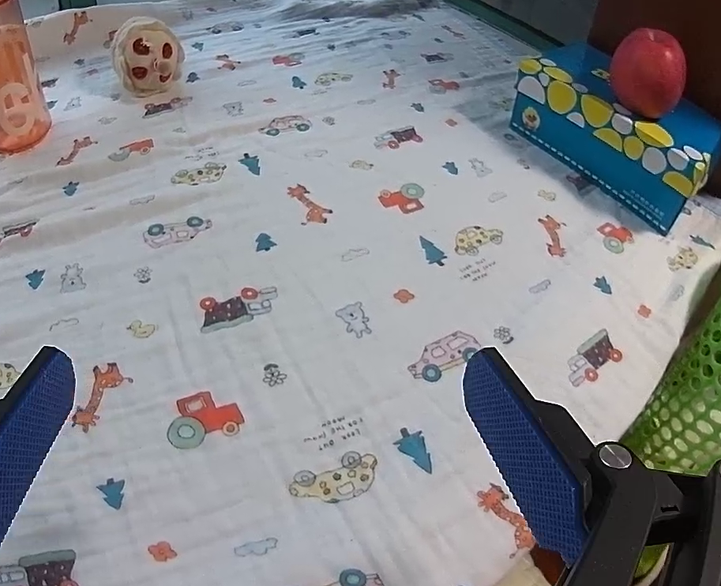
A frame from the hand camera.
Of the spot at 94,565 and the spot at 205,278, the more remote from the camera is the spot at 205,278.
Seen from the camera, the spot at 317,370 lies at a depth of 12.0 in.
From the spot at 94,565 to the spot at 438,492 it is 7.5 in.
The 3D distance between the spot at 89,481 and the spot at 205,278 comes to 6.5 in.
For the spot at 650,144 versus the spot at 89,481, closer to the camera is the spot at 89,481.
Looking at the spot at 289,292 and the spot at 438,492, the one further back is the spot at 289,292.
